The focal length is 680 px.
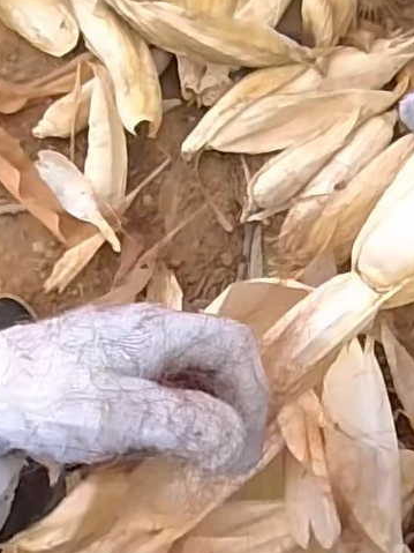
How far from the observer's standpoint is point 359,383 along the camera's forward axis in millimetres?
659

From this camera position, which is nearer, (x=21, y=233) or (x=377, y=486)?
(x=377, y=486)

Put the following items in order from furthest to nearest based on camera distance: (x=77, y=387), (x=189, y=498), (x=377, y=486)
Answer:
(x=189, y=498), (x=377, y=486), (x=77, y=387)

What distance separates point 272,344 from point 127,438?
99 millimetres

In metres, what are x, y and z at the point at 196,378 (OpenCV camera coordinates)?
(-0.004, 0.048, 0.324)

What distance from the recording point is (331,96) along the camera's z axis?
2.675 ft

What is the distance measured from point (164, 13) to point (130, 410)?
64.2 centimetres

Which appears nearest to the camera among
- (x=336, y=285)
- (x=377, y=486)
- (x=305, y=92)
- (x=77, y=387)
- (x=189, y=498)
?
(x=77, y=387)

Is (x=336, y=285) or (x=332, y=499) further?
(x=332, y=499)

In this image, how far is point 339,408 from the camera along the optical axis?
0.663 m

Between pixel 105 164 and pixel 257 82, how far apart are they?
0.698 ft

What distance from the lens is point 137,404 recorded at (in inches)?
11.93

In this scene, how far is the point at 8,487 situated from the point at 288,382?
0.147 m

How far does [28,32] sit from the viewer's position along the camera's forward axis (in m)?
0.909

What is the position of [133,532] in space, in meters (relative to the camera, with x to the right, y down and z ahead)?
(-0.071, 0.253, 0.694)

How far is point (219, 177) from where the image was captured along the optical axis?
88.7 centimetres

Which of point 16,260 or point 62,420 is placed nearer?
point 62,420

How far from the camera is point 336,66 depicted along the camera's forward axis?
82.0cm

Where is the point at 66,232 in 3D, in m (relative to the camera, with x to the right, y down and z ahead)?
(-0.170, -0.054, 0.841)

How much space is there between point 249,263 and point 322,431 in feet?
0.831

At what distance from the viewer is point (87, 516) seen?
1.049 feet

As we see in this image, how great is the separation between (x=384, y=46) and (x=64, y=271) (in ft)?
1.609

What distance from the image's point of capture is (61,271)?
2.595ft
